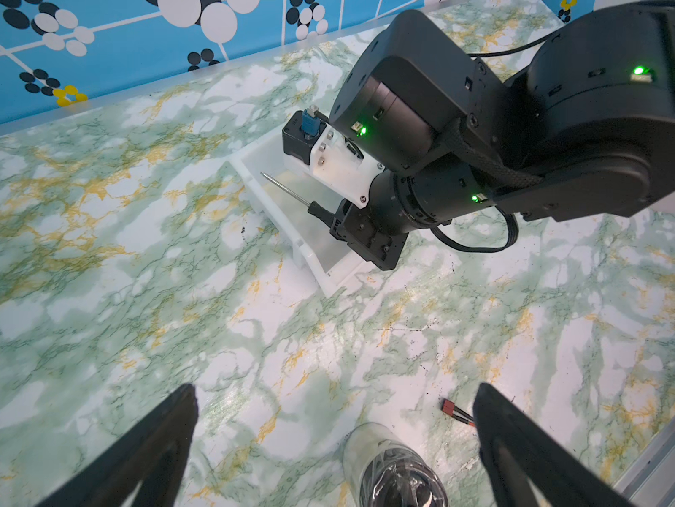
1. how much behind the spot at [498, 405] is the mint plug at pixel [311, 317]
I can't tell, because I don't see any mint plug.
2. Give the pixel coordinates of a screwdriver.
[287, 189]
